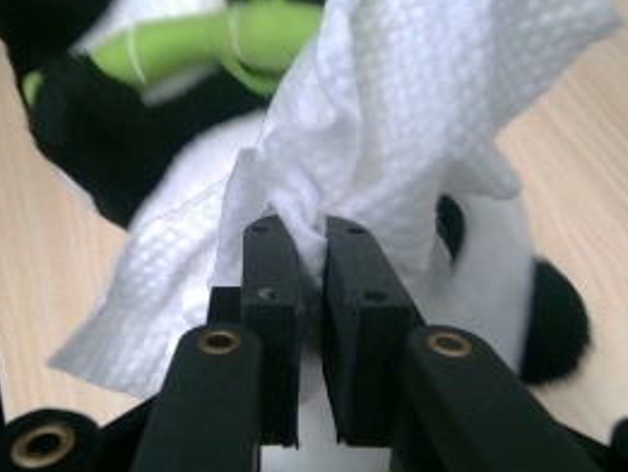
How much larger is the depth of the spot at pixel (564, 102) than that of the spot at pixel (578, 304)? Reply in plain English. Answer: 43mm more distance.
